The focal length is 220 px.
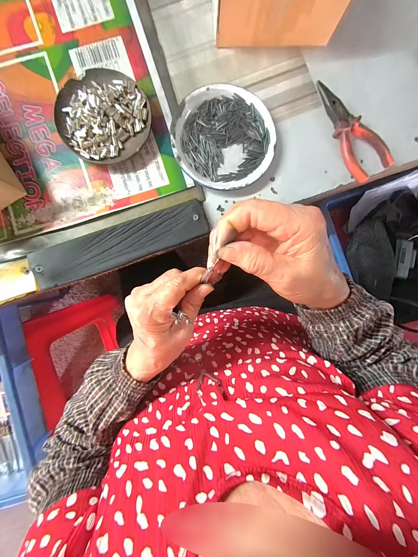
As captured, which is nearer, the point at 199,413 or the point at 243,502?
the point at 243,502

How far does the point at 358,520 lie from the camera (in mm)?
138

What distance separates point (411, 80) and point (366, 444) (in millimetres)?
471

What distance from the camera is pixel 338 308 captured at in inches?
7.84

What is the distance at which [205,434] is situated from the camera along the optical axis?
0.659 ft

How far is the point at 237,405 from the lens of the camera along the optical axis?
215 millimetres

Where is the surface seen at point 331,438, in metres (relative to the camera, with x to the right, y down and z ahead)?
(0.095, 0.124, 0.170)

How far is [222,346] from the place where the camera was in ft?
0.964

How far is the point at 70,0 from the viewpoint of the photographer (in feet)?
0.938

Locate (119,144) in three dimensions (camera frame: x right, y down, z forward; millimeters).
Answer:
(-114, -170, 278)

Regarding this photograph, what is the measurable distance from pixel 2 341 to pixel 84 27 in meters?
0.487

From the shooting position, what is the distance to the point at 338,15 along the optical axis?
269 millimetres

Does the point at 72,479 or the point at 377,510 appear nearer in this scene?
the point at 377,510

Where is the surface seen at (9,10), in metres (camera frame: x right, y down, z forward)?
(-0.258, -0.346, 0.282)

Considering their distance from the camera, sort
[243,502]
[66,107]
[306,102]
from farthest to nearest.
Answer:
[306,102], [66,107], [243,502]

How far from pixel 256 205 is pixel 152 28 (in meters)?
0.332

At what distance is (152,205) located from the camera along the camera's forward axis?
292mm

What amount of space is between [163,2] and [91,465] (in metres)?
0.590

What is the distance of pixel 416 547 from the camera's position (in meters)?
0.121

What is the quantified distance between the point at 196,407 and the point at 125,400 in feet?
0.253

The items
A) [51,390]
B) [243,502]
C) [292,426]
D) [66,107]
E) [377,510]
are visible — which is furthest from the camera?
[51,390]

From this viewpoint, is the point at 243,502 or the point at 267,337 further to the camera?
the point at 267,337

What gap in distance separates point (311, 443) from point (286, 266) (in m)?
0.141
